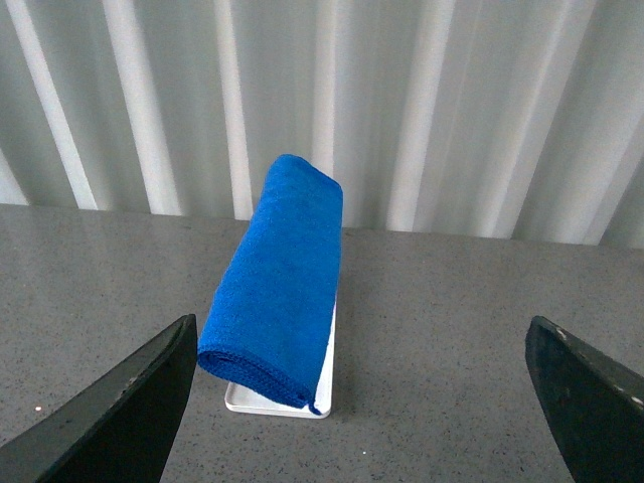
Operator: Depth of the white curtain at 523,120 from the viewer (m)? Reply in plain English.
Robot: I'd estimate 0.604 meters.
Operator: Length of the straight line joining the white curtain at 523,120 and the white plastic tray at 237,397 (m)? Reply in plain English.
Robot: About 0.558 meters.
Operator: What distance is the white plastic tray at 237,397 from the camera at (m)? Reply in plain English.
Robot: Around 0.402 meters.
